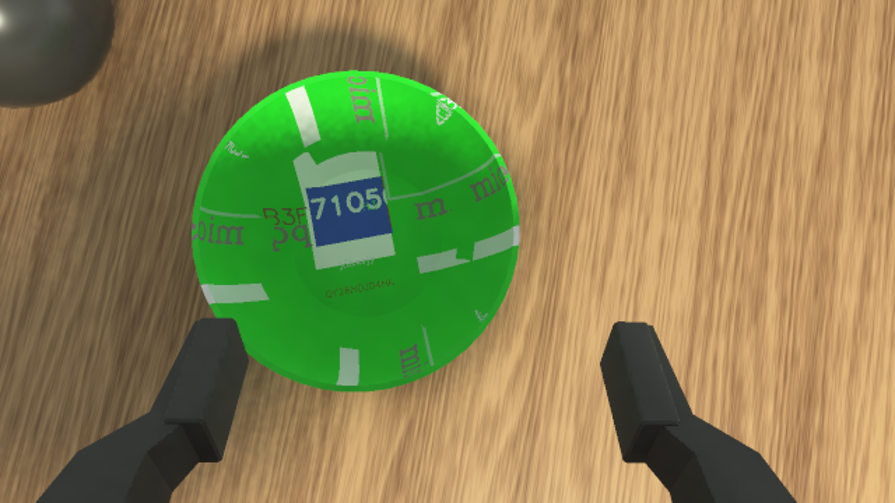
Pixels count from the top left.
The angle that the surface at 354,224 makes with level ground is 0 degrees.
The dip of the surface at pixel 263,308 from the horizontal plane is 56 degrees.
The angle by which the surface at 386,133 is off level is 52 degrees.
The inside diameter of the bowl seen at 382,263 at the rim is 8.4 centimeters.
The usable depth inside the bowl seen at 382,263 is 3.1 centimeters.
